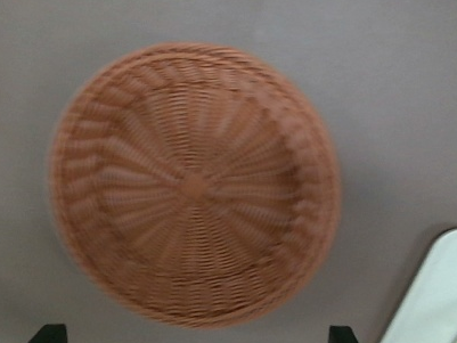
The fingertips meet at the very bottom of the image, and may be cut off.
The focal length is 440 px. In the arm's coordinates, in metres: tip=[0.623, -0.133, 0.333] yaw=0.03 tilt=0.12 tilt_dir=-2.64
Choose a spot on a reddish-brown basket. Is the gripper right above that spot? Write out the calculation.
Reddish-brown basket: pixel (197, 176)
Where the gripper would land: (251, 175)
Error right in the image ≈ -0.058 m
Error up in the image ≈ -0.001 m
Image right, in the arm's axes = (cos(yaw), sin(yaw)) = (cos(0.03), sin(0.03)) = (1.000, 0.030)
Image up, in the arm's axes = (-sin(yaw), cos(yaw)) = (-0.030, 1.000)
Move = error right × image right + error up × image up = -0.058 × (1.000, 0.030) + (-0.001) × (-0.030, 1.000) = (-0.058, -0.003) m
Goal = tip + move = (0.623, -0.133) + (-0.058, -0.003) = (0.565, -0.136) m
Length of the move = √((-0.058)² + (-0.003)²) = 0.058 m
Lined up (within 0.02 m)? 0.058 ≥ 0.02, so no
